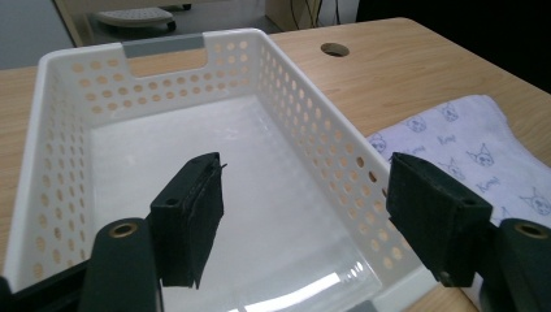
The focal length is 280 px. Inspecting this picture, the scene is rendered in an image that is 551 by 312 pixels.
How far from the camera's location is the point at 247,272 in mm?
210

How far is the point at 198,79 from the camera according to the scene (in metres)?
0.316

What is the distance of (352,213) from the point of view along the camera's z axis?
23.0 centimetres

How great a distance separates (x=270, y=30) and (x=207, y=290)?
1.832 meters

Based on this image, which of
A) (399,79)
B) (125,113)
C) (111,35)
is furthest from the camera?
(111,35)

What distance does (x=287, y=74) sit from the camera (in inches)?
10.75

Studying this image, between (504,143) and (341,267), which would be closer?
(341,267)

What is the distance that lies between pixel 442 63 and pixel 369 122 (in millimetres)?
239

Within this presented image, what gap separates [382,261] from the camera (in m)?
0.206

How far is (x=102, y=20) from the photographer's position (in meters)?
1.560

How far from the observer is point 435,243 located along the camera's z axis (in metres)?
0.074

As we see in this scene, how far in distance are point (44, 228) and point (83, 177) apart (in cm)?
9.0

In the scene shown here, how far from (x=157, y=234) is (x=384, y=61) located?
472 millimetres

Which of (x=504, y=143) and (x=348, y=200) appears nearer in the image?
(x=348, y=200)

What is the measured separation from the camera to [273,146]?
0.993ft

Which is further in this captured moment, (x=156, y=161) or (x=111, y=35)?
(x=111, y=35)

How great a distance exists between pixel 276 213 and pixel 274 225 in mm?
12

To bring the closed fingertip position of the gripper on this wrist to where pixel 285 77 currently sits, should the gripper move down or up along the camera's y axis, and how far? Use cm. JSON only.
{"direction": "up", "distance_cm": 8.4}

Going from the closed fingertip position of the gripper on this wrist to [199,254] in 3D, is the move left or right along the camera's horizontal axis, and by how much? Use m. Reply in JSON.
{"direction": "left", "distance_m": 0.031}

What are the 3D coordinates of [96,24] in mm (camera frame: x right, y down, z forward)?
(-1060, -784, 1665)

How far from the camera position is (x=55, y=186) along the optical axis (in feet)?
0.600

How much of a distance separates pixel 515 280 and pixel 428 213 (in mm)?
27

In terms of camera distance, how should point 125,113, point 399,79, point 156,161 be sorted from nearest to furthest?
point 156,161
point 125,113
point 399,79

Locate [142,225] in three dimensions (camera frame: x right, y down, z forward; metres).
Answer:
(-0.031, 0.016, 0.065)

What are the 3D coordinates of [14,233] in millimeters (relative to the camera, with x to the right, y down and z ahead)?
(-126, 38, 135)

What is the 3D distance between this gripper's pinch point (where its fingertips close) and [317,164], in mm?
151

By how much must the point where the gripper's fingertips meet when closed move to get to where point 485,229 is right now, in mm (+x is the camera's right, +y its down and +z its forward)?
(40, 11, -45)
